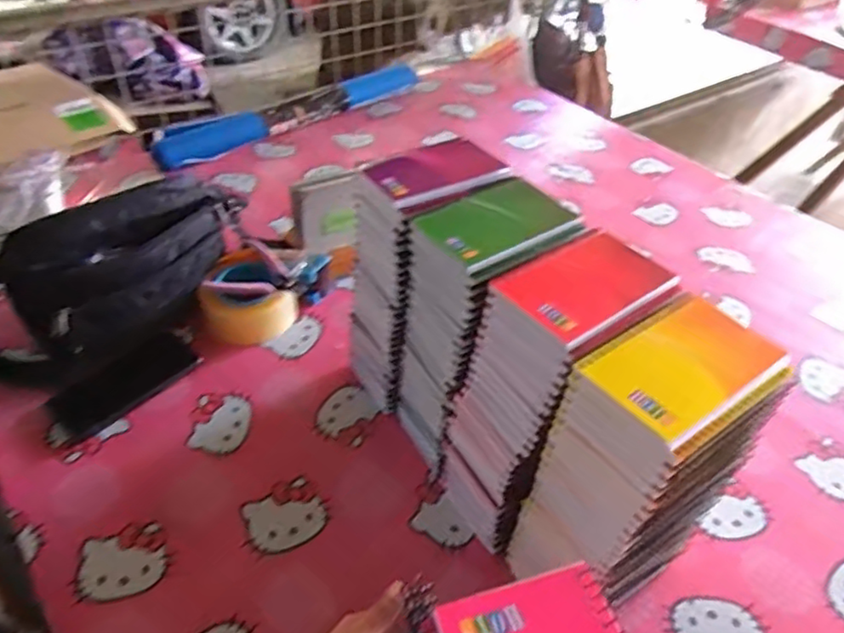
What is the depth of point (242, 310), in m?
0.802
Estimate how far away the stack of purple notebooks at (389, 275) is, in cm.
69.2
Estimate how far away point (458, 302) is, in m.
0.588
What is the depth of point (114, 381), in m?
0.755
